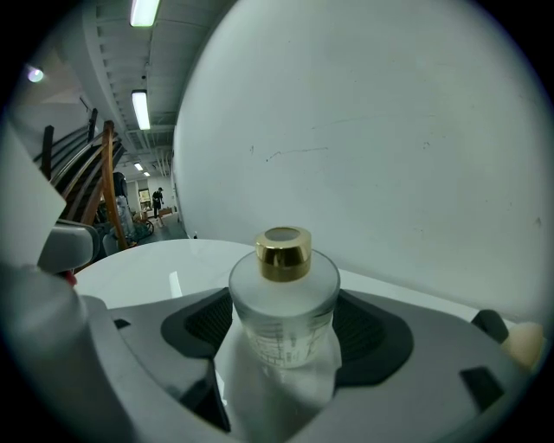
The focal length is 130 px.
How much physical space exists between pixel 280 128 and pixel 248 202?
0.207 m

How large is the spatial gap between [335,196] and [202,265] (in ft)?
0.821

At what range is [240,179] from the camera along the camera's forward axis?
36.3 centimetres

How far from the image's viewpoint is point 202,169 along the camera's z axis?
0.652 m

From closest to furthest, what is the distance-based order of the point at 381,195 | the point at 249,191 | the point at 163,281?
1. the point at 381,195
2. the point at 163,281
3. the point at 249,191

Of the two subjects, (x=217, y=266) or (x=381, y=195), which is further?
(x=217, y=266)

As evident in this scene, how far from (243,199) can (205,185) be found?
43.2 centimetres

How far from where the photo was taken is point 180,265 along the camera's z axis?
206 mm

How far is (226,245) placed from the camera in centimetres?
26.9

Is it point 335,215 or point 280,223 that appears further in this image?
point 280,223

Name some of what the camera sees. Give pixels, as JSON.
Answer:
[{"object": "small container", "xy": [285, 303]}]

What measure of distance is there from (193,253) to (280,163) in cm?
25.9

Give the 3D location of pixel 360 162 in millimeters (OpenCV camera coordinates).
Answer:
(105, -78, 146)

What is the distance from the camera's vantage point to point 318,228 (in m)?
0.216

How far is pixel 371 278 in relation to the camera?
164mm

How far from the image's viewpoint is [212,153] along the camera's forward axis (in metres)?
0.493

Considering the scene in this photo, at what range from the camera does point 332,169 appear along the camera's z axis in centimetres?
17.5

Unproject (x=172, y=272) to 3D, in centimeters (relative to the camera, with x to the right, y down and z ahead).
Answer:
(-19.2, 9.0, 18.8)
